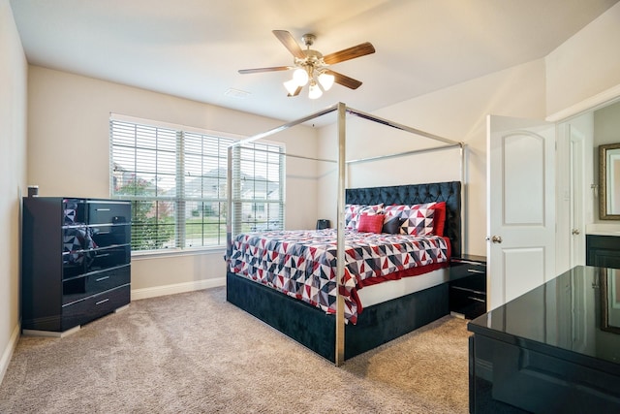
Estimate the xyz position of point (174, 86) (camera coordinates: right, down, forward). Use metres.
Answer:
(-1.71, -1.52, 3.75)

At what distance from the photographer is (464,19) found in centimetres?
240

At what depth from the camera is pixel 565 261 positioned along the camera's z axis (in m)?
3.02

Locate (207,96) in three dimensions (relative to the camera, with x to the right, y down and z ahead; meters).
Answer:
(-1.40, -1.52, 4.07)

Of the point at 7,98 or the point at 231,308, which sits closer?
the point at 7,98

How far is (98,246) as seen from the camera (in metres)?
3.04

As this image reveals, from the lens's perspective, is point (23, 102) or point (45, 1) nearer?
point (45, 1)

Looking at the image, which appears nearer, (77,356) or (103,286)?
(77,356)

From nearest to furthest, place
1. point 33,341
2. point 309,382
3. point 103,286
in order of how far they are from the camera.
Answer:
1. point 309,382
2. point 33,341
3. point 103,286

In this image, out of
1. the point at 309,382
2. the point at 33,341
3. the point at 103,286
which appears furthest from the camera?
the point at 103,286

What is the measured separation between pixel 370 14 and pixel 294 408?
280 centimetres

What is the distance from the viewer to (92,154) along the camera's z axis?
11.5 feet

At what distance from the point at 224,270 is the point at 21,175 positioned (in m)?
2.57

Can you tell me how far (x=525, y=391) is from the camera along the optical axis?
611mm

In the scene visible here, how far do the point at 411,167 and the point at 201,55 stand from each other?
2.91 metres

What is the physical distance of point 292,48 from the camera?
92.1 inches

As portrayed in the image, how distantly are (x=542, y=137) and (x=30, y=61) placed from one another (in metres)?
5.22

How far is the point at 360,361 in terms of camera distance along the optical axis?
2.24 metres

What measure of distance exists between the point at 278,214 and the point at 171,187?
1.78 meters

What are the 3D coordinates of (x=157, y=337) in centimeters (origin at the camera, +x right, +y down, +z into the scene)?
(-136, 117, 265)

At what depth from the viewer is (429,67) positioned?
322 centimetres

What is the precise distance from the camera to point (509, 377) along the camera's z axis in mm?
636

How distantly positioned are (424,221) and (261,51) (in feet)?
8.38
